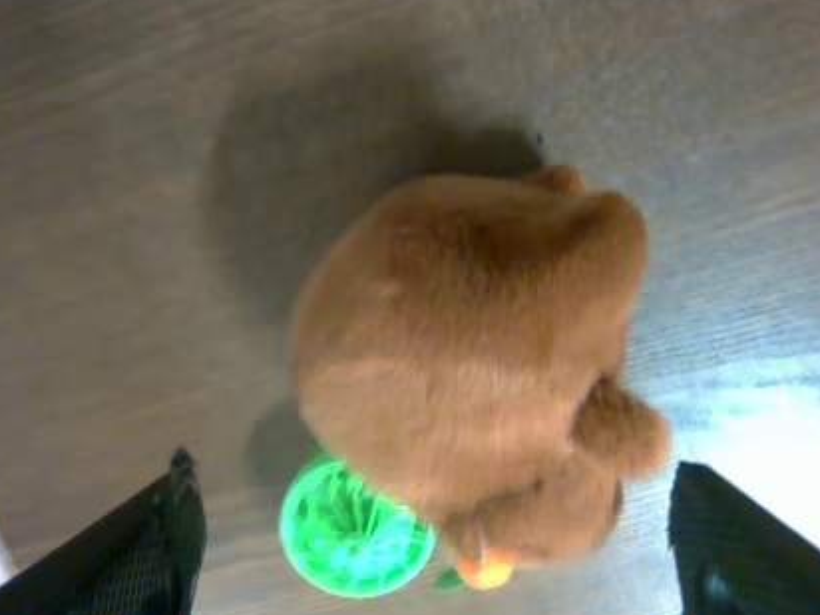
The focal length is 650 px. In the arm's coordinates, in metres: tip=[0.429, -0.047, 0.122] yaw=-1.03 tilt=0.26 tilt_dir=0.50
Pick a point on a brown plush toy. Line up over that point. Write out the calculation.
Brown plush toy: pixel (468, 299)
Where the gripper would land: (417, 374)
Error right in the image ≈ 0.012 m
Error up in the image ≈ 0.017 m
Image right, in the arm's axes = (cos(yaw), sin(yaw)) = (cos(-1.03), sin(-1.03)) = (0.515, -0.857)
Image up, in the arm's axes = (-sin(yaw), cos(yaw)) = (0.857, 0.515)
Move = error right · image right + error up · image up = 0.012 · (0.515, -0.857) + 0.017 · (0.857, 0.515) = (0.021, -0.002) m
Goal = tip + move = (0.429, -0.047) + (0.021, -0.002) = (0.450, -0.049) m
Length of the move = √(0.021² + (-0.002)²) = 0.021 m
Lined up before the move (within 0.02 m)? 0.021 ≥ 0.02, so no
